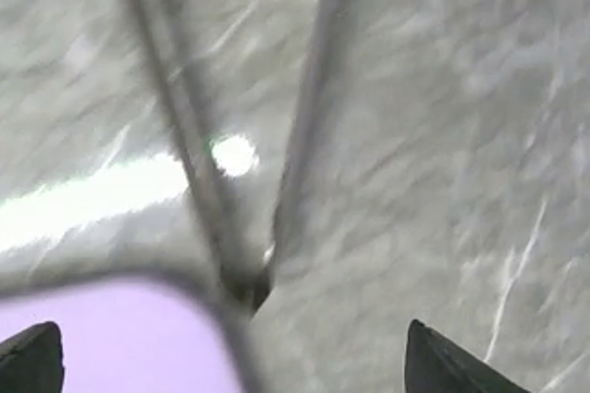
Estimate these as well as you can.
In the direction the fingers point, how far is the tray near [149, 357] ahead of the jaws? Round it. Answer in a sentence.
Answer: The gripper's remaining advance to be level with the tray is 0.08 m.
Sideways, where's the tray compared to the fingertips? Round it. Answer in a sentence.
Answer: Laterally, the tray lies away from the gripper tips by 0.04 m left.
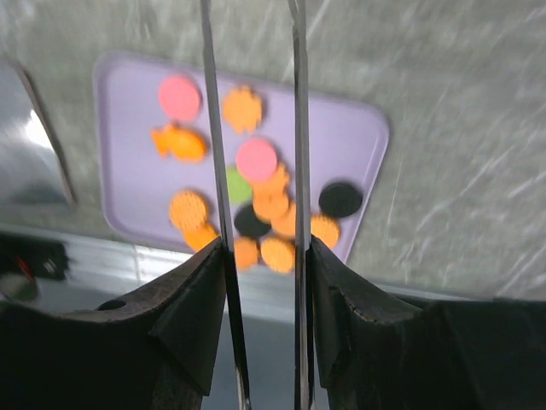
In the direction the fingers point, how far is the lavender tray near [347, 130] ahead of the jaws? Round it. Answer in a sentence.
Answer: The gripper's remaining advance to be level with the lavender tray is 0.20 m.
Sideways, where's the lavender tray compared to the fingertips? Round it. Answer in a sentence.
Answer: Laterally, the lavender tray lies away from the gripper tips by 0.07 m right.
